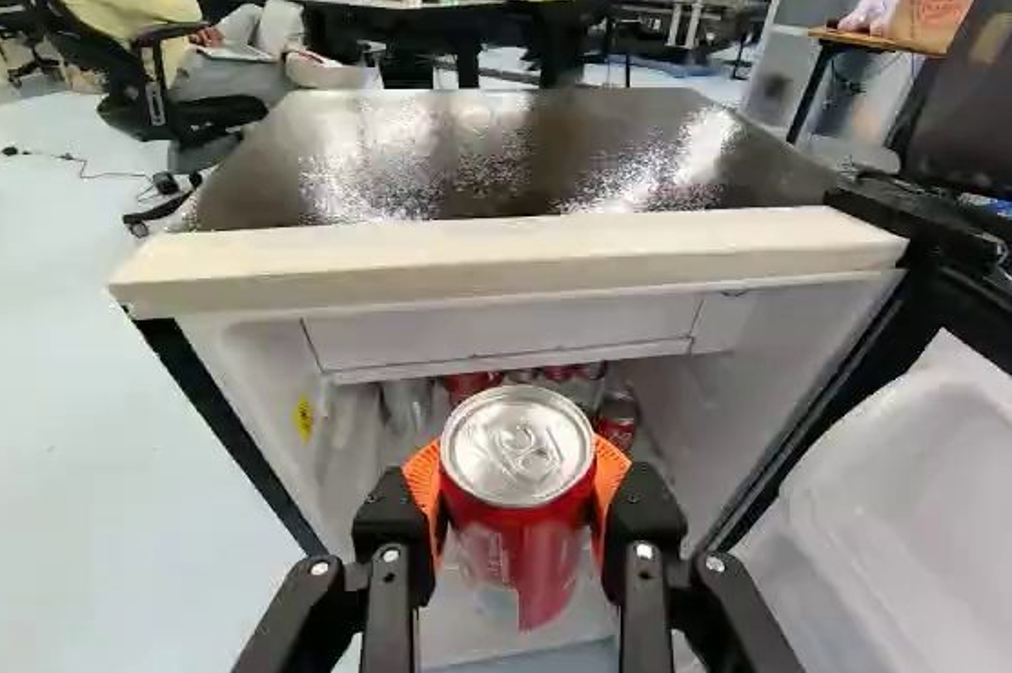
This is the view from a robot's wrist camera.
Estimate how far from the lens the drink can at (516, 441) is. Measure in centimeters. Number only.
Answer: 15.6
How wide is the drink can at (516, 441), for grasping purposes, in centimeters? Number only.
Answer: 4.8
